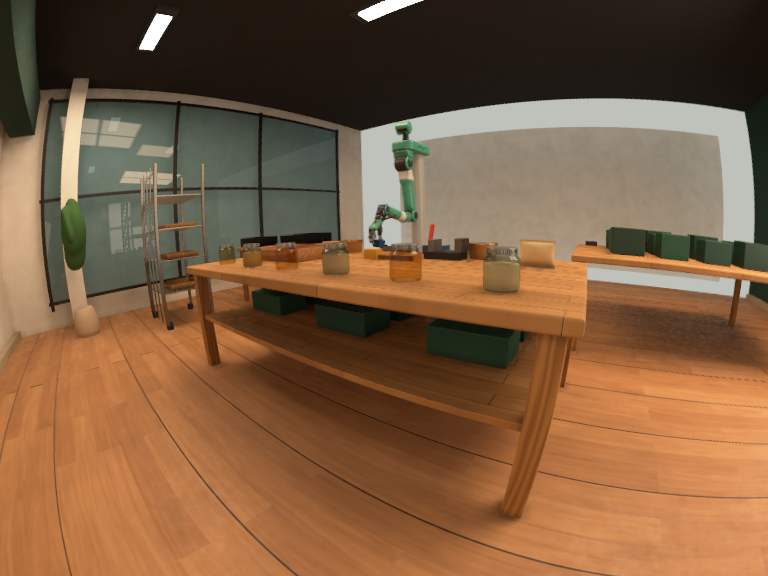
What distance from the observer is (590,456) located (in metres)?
1.031

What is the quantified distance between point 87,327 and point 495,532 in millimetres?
4061

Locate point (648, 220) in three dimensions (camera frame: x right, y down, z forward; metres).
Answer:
(5.933, -1.514, 5.278)

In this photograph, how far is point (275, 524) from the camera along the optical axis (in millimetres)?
826

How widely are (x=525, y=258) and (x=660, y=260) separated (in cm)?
142.6

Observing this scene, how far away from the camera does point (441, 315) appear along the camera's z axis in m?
0.828

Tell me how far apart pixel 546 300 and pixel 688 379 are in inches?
71.99

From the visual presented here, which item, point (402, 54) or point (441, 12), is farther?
point (402, 54)

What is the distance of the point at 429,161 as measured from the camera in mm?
8324

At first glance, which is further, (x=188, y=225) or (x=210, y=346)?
(x=188, y=225)

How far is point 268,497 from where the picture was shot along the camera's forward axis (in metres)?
0.950

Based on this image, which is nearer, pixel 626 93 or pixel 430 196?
pixel 626 93

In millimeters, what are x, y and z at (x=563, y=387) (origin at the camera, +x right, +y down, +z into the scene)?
(1073, 595, 1627)

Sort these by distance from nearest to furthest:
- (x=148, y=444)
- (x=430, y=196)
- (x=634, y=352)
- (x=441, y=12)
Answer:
(x=148, y=444)
(x=634, y=352)
(x=441, y=12)
(x=430, y=196)

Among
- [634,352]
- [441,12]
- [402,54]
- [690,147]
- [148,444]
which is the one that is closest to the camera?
[148,444]

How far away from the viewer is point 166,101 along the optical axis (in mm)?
3433

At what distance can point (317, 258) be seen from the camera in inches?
75.42

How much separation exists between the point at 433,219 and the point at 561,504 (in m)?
8.267

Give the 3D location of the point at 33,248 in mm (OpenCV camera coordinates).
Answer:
(-4587, -517, 2289)

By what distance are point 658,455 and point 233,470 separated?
73.09 inches

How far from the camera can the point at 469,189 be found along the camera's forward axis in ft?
25.650

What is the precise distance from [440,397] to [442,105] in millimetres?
6102

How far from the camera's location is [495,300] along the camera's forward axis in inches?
31.75
